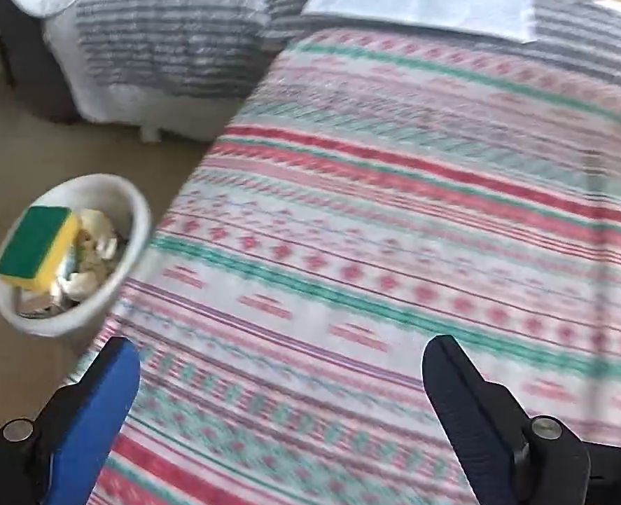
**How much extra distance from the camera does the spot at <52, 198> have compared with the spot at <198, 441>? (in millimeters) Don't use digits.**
One hundred sixty-nine millimetres

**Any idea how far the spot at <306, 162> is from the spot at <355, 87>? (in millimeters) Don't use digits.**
One hundred twenty-eight millimetres

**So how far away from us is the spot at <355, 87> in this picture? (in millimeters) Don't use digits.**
Four hundred forty-seven millimetres

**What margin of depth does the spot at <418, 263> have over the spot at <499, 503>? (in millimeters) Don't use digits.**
Two hundred fifty-three millimetres

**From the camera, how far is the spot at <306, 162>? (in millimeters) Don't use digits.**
Three hundred eighty-seven millimetres

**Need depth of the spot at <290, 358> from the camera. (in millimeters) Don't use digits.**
Two hundred eighty-four millimetres

